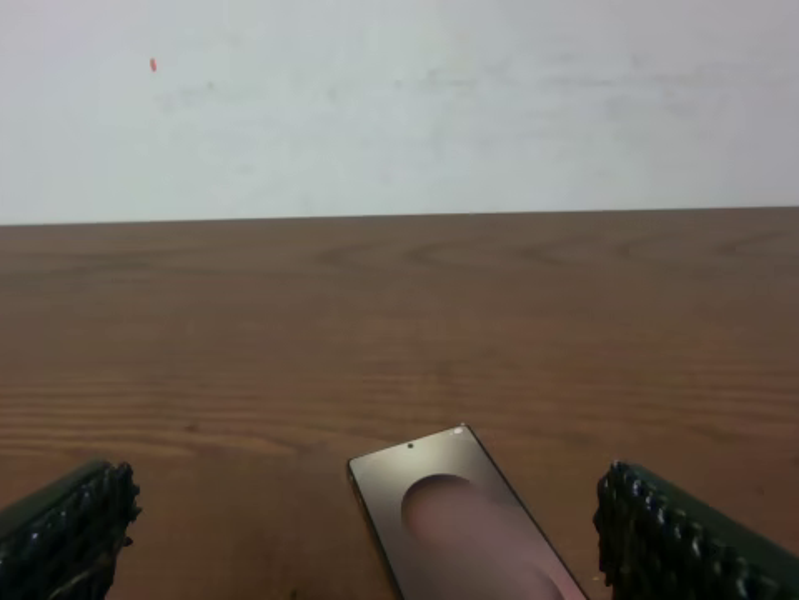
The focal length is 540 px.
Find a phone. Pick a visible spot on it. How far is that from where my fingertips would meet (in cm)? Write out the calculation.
Where the fingertips would meet: pixel (362, 491), depth ≈ 9.5 cm
Phone: pixel (460, 540), depth ≈ 25.8 cm
Forward = object depth - fingertip depth = 25.8 - 9.5 = 16.3 cm
Right of the fingertips ≈ 4.5 cm
Down from the fingertips ≈ 8.1 cm
Total distance = √(forward² + right² + down²) = √(16.3² + 4.5² + 8.1²) = 18.7 cm
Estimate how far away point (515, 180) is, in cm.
60.0
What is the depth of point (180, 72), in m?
0.528
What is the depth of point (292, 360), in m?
0.391
